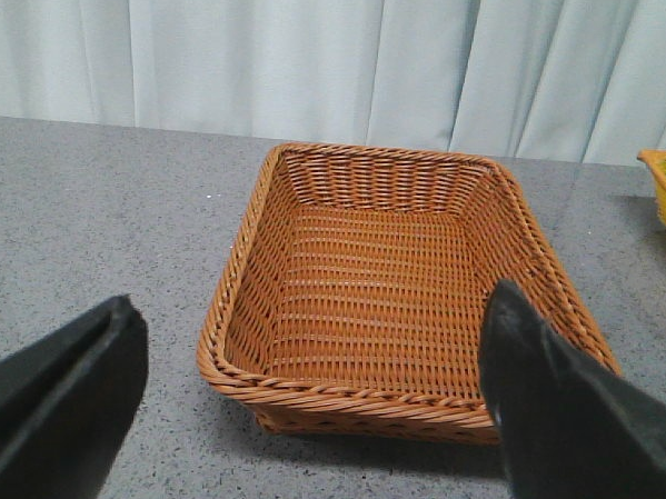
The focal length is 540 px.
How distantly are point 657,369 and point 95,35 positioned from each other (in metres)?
0.68

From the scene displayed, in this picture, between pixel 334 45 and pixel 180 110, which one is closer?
pixel 334 45

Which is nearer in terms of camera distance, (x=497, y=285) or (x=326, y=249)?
(x=497, y=285)

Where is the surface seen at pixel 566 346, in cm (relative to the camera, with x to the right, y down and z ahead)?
(3.6, 1.5, 8.6)

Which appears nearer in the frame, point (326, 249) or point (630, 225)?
point (326, 249)

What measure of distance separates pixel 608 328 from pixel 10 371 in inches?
18.51

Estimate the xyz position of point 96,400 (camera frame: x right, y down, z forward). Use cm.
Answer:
(-3.6, 2.3, 8.4)

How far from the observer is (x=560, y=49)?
0.67 m

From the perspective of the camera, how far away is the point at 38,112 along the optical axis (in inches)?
28.13

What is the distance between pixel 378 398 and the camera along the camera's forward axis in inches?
11.31

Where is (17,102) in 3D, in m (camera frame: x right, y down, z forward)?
(-0.414, -0.192, 0.707)

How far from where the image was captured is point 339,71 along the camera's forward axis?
2.257ft

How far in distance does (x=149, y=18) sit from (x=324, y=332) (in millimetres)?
465

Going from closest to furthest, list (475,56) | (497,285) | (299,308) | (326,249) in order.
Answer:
1. (497,285)
2. (299,308)
3. (326,249)
4. (475,56)

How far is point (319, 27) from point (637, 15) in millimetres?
386

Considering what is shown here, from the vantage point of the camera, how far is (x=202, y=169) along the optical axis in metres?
0.64

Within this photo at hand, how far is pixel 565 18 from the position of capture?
0.65m

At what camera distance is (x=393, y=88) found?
0.69 metres

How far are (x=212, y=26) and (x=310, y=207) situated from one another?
0.27 meters

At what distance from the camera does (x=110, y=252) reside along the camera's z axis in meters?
0.49

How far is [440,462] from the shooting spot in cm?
33.6

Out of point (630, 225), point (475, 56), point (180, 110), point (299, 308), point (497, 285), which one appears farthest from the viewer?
point (180, 110)

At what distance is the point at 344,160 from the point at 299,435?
0.30m
